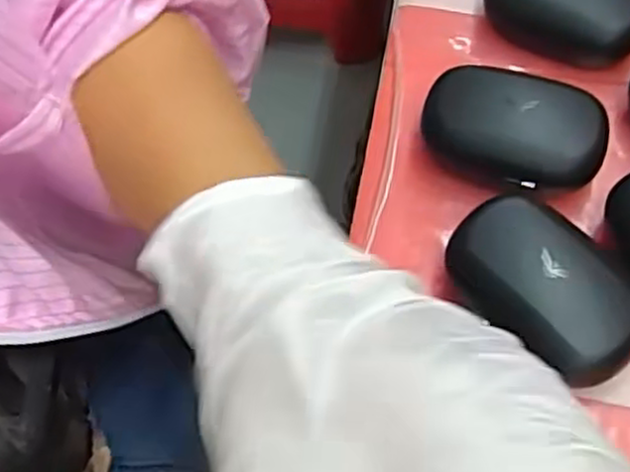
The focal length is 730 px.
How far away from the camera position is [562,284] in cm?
28.6

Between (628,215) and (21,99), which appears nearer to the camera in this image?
(21,99)

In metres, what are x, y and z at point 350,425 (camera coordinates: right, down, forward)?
(0.008, 0.040, 0.157)

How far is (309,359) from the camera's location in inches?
6.71

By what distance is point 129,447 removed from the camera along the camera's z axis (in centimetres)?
35.0

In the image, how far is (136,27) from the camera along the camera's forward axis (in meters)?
0.264

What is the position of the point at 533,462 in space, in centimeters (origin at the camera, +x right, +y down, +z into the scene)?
(4.4, 4.6, 14.7)

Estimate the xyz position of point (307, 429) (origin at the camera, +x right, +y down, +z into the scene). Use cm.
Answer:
(-0.1, 4.1, 16.1)

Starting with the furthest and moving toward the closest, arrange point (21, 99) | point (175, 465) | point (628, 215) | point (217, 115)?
point (175, 465), point (628, 215), point (217, 115), point (21, 99)

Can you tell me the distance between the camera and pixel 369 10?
5.620 feet

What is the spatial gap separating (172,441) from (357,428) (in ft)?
0.752

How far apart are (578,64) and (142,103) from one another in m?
0.237

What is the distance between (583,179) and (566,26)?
92 millimetres

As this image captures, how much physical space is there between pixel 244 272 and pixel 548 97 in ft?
0.654

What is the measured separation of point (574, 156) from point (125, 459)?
0.244 m

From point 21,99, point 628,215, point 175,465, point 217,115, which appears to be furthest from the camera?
point 175,465

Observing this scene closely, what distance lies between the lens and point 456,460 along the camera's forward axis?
14.8 centimetres

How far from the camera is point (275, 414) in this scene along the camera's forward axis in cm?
16.6

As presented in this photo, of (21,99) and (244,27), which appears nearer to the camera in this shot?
(21,99)

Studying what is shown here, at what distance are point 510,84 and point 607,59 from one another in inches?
2.81

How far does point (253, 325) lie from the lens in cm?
18.3

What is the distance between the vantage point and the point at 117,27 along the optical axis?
260mm

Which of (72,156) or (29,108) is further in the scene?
(72,156)
